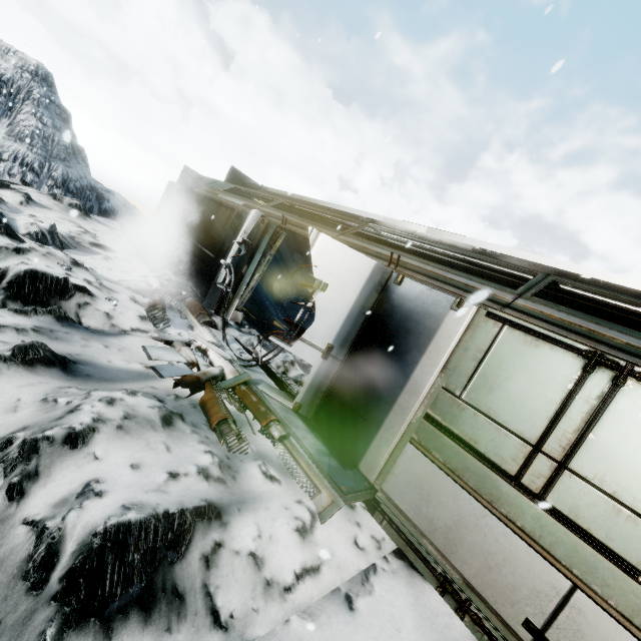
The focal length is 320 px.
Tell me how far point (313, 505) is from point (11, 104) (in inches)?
747

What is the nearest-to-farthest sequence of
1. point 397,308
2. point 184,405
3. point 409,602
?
point 409,602
point 184,405
point 397,308

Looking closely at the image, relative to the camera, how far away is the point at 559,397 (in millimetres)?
3088

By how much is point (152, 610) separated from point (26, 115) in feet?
61.3

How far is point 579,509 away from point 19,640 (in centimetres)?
409

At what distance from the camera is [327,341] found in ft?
16.5

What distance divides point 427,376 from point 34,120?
60.7 feet

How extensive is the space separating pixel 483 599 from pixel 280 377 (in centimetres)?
432

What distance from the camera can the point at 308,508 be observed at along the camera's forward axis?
11.5 feet

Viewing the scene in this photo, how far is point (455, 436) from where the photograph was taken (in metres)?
3.61

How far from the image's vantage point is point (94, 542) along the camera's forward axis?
2.05 m

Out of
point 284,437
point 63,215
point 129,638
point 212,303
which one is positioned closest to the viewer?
point 129,638

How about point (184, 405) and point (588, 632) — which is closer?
point (588, 632)

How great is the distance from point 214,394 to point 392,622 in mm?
3096

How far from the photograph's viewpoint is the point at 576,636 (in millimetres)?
2611

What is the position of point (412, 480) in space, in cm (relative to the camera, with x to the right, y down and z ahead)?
(109, 189, 379)

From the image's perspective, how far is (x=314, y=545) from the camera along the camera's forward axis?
322cm

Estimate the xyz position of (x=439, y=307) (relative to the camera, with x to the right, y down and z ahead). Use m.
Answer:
(1.59, -0.17, 4.29)

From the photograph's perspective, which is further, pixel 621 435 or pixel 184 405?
pixel 184 405

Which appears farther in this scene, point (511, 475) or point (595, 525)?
point (511, 475)

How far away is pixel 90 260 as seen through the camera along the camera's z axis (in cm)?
839

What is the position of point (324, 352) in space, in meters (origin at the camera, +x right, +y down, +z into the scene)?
(0.06, 0.50, 5.05)

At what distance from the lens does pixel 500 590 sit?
9.85ft
